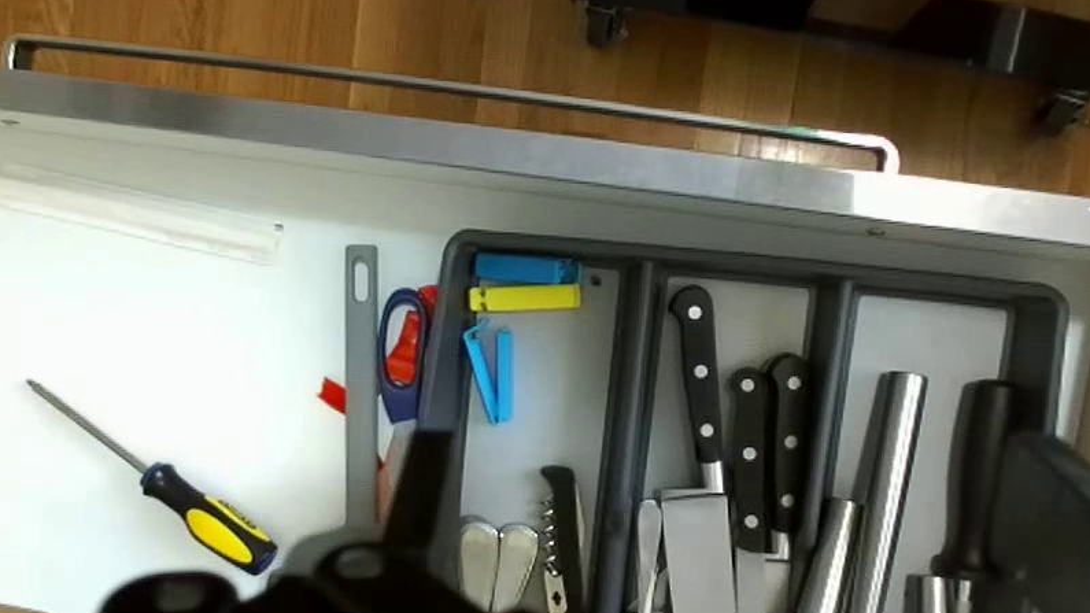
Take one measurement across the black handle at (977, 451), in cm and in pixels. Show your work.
True size ≈ 11.1 cm
Edges: (962, 577), (986, 380)
Apparent size = √((986 - 962)² + (577 - 380)²) = 198 px
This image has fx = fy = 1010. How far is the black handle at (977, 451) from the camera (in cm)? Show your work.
Depth = focal length × true size / apparent size = 1010 × 11.1 / 198 = 56.6 cm
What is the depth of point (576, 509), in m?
0.598
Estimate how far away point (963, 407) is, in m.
0.568
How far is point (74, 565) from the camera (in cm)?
67.1
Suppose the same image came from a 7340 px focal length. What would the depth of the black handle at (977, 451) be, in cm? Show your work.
Depth = focal length × true size / apparent size = 7340 × 11.1 / 198 = 411.5 cm
